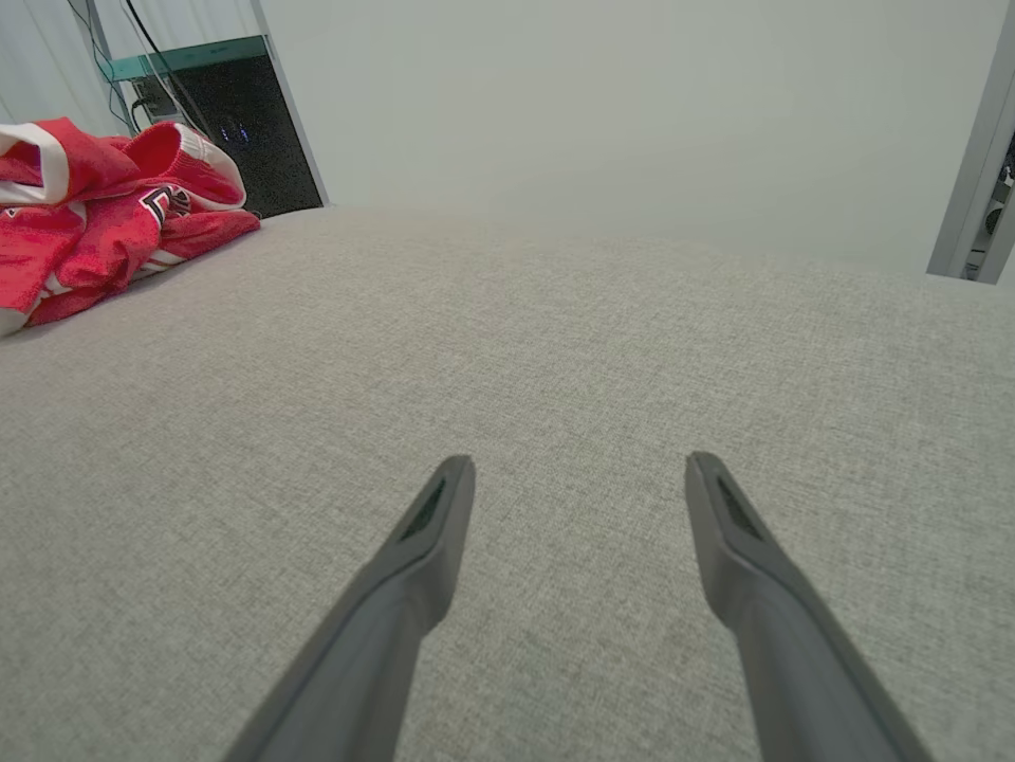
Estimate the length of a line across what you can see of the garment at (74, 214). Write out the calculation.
True span ≈ 12.1 cm
Endpoints: (69, 120), (81, 310)
Apparent span = √((81 - 69)² + (310 - 120)²) = 190 px
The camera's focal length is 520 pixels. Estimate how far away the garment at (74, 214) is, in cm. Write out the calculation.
Depth = focal length · true span / apparent span = 520 · 12.1 / 190 = 33.1 cm
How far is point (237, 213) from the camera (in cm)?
43.5
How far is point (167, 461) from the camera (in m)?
0.20
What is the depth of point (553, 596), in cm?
13.9
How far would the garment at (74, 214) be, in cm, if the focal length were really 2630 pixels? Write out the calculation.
Depth = focal length · true span / apparent span = 2630 · 12.1 / 190 = 167.5 cm
